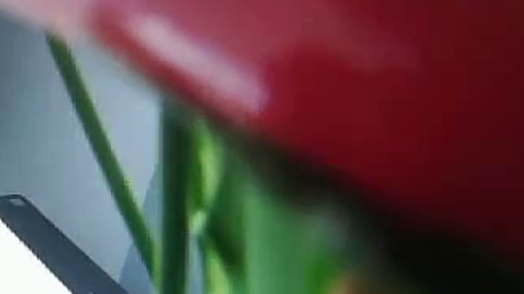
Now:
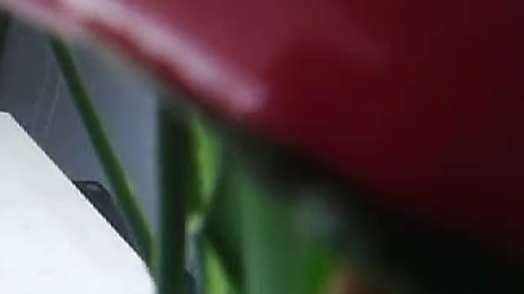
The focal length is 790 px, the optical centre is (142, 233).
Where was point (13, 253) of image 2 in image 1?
out of view
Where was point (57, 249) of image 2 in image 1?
out of view
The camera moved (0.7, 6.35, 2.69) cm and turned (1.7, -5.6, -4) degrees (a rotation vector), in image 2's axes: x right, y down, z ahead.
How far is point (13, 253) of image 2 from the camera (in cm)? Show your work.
Match in image 1: out of view, so can't triangulate
Estimated depth ≈ 70.5 cm
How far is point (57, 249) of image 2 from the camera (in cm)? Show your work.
Match in image 1: out of view, so can't triangulate
Estimated depth ≈ 73.4 cm
